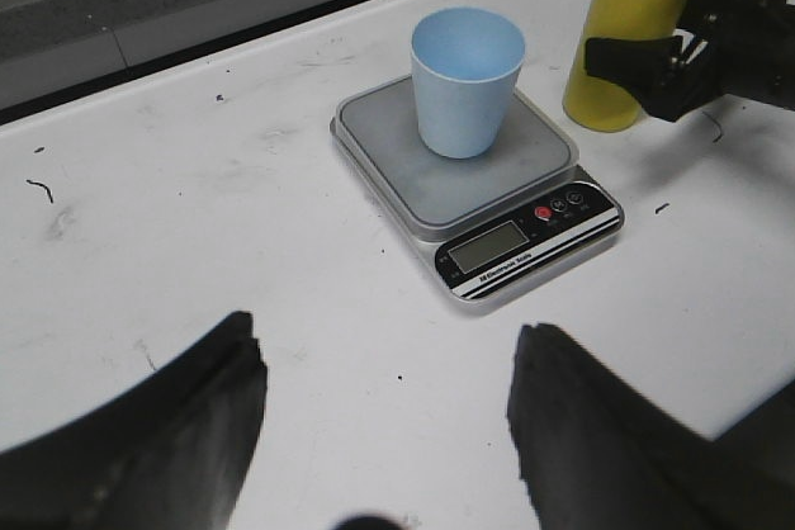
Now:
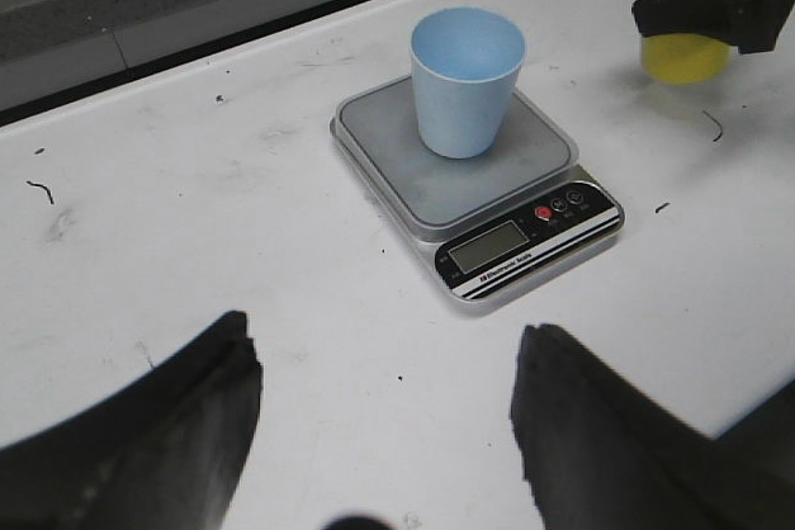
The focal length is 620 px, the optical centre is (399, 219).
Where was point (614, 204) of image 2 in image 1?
[614, 205]
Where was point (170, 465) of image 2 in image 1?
[178, 465]
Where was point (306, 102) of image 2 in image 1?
[306, 101]
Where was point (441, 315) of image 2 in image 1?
[441, 314]
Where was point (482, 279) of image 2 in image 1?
[482, 279]
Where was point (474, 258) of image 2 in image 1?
[474, 257]
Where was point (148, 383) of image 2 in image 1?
[156, 383]
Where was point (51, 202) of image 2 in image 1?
[51, 201]
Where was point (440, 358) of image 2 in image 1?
[440, 357]
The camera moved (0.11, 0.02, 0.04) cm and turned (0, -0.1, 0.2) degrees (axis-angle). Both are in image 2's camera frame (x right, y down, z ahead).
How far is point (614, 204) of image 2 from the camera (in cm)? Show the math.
Match in image 1: (614, 205)
Lens distortion: small
Without the rotation = (614, 205) rotated by (0, 0.1, -0.2) degrees = (615, 204)
Parallax in x = 615 - 614 = 1 px, too small to triangulate
Estimated depth ≈ 44.6 cm
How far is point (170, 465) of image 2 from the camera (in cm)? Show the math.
Match in image 1: (178, 465)
Lens distortion: small
Without the rotation = (178, 465) rotated by (0, 0.1, -0.2) degrees = (180, 466)
Parallax in x = 180 - 170 = 10 px
Pixels from centre = 180 - 399 = -219 px
Depth = (focal length * move right - pixels from centre * move ahead) / parallax = (620 * 0.11 - (-219) * 0.04) / 10 = (68.2 - (-8.76)) / 10 = 76.96 / 10 = 7.7 cm
